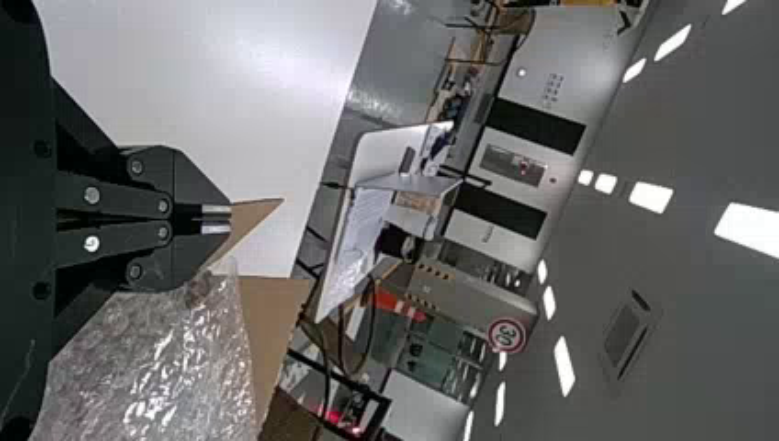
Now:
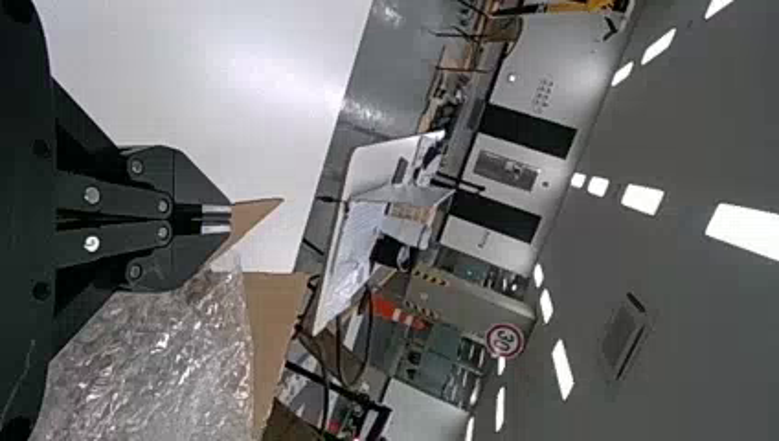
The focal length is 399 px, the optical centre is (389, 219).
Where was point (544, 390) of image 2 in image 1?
[545, 387]
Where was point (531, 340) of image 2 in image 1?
[533, 336]
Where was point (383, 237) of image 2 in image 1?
[388, 227]
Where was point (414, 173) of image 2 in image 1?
[421, 163]
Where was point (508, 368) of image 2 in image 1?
[508, 363]
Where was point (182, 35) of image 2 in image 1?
out of view
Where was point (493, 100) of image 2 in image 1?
[501, 94]
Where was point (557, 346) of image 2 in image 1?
[559, 343]
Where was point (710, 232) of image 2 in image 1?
[719, 232]
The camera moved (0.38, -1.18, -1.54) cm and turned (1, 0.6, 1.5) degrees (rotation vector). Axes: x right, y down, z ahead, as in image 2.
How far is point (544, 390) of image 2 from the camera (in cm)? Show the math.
Same point in image 1: (545, 387)
Lens distortion: small
With the camera's turn undone = (545, 387) rotated by (-1, -0.6, -1.5) degrees = (546, 390)
Shift in x = 546 − 544 = 2 px, too small to triangulate
Estimated depth ≈ 557.0 cm
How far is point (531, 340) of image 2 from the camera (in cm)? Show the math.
Same point in image 1: (533, 336)
Lens distortion: small
With the camera's turn undone = (533, 336) rotated by (-1, -0.6, -1.5) degrees = (532, 339)
Shift in x = 532 − 531 = 1 px, too small to triangulate
Estimated depth ≈ 742.9 cm
